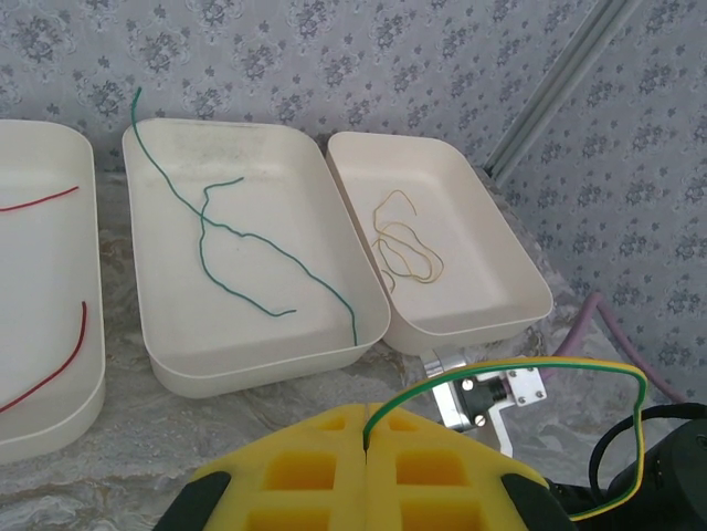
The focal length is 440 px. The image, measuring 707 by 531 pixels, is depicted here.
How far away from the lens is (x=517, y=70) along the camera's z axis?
743mm

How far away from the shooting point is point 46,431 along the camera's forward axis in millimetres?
317

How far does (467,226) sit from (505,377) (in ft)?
1.778

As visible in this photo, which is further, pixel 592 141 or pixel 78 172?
pixel 592 141

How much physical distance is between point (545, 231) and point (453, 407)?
2.418 ft

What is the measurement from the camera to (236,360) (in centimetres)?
47.2

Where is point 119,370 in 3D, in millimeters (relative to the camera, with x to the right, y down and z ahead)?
(-239, 104, 429)

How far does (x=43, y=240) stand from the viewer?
478 mm

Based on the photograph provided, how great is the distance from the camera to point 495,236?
0.682m

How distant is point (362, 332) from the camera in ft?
1.725

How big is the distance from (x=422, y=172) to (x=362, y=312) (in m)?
0.353

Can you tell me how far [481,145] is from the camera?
2.871 ft

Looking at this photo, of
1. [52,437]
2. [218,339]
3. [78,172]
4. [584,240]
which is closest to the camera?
[52,437]

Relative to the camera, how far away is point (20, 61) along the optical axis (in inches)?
17.85

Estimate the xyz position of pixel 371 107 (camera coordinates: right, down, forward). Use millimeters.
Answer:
(20, -251, 687)

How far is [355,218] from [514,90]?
0.441 m

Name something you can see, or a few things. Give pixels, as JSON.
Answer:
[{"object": "red cable", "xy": [44, 199]}, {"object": "yellow cable", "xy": [401, 233]}, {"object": "green cable", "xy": [202, 210]}, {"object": "yellow-green strand", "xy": [530, 363]}]
